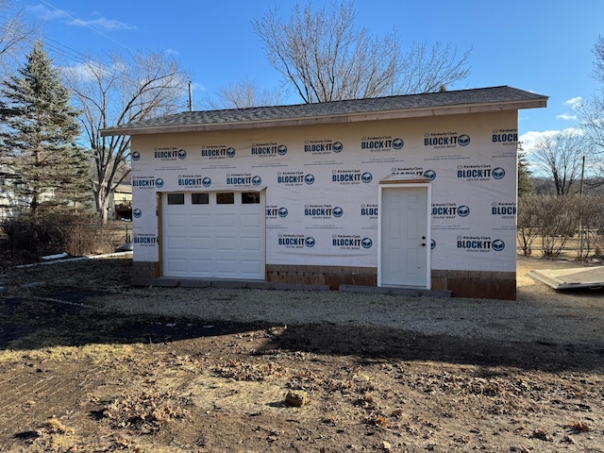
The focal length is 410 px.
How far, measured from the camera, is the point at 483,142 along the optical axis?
7.83 m

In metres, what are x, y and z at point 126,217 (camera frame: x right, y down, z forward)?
(-18.02, -0.92, 42.28)

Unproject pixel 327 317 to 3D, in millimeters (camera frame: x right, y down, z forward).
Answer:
(413, 1448, 6531)

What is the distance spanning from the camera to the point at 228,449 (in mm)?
2783

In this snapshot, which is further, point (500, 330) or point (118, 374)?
point (500, 330)

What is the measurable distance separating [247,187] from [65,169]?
14.5 m

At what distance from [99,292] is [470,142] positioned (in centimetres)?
820

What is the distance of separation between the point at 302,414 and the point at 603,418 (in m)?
2.32

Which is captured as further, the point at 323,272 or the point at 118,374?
the point at 323,272

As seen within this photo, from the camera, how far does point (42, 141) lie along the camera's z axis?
19281 mm

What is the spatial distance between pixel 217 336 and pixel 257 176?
440 cm

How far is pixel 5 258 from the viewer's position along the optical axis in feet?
43.1

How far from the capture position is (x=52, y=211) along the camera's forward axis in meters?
17.7

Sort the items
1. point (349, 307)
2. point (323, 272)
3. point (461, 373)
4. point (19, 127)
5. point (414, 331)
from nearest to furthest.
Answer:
point (461, 373) → point (414, 331) → point (349, 307) → point (323, 272) → point (19, 127)

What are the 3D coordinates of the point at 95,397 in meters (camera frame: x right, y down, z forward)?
(-1.82, 1.51, 3.62)

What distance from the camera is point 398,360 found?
178 inches

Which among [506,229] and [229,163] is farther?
[229,163]

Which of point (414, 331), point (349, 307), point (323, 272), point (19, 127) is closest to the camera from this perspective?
point (414, 331)

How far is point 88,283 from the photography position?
9.68m

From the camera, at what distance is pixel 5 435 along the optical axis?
118 inches

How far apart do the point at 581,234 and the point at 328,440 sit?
1508 cm

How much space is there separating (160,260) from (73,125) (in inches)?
577

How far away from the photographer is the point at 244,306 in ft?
24.2
